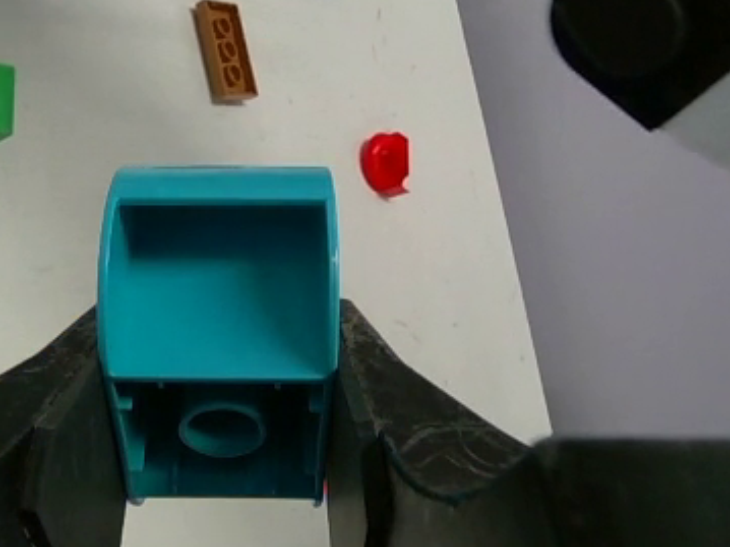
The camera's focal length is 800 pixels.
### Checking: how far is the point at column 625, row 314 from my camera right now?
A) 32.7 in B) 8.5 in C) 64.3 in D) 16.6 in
A

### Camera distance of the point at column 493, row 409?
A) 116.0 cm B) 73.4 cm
B

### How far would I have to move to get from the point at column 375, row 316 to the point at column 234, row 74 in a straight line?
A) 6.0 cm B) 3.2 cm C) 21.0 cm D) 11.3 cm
C

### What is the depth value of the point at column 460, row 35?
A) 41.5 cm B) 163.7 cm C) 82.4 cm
C

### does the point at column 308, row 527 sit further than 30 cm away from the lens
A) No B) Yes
B

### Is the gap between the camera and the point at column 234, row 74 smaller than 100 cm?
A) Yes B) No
A

